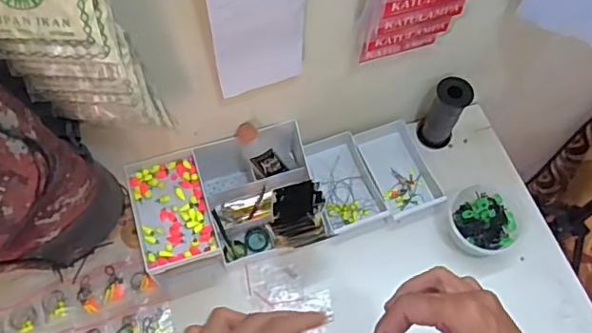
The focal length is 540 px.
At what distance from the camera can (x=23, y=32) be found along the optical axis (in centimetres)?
38.1

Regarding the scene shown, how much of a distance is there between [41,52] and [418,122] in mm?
559

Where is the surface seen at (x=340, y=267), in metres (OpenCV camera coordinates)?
(0.060, 0.137, 0.734)

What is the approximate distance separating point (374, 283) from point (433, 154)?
0.211 metres

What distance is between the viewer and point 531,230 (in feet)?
2.443

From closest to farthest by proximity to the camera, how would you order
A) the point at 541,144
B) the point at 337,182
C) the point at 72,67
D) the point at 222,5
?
1. the point at 72,67
2. the point at 222,5
3. the point at 337,182
4. the point at 541,144

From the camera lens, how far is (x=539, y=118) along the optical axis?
3.979 feet

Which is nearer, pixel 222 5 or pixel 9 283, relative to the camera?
pixel 222 5

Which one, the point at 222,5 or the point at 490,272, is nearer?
the point at 222,5

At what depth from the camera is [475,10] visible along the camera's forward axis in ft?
2.134

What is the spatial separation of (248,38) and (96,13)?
172 millimetres

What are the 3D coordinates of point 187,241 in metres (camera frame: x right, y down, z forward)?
(-0.130, 0.090, 0.654)

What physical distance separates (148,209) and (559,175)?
96.2 centimetres

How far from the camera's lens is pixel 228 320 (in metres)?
0.383

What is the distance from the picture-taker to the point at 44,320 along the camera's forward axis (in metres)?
0.687

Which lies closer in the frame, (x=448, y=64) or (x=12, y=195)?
(x=12, y=195)

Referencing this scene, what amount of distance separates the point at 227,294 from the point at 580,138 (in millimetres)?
830

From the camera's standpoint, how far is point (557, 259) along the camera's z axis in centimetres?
74.2

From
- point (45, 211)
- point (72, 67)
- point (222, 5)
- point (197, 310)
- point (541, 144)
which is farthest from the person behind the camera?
point (541, 144)

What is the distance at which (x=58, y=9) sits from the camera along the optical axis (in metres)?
0.369

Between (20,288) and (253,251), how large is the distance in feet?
1.013

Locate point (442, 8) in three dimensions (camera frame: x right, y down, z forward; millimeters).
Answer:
(153, -166, 571)

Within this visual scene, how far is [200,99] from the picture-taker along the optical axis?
61.1cm
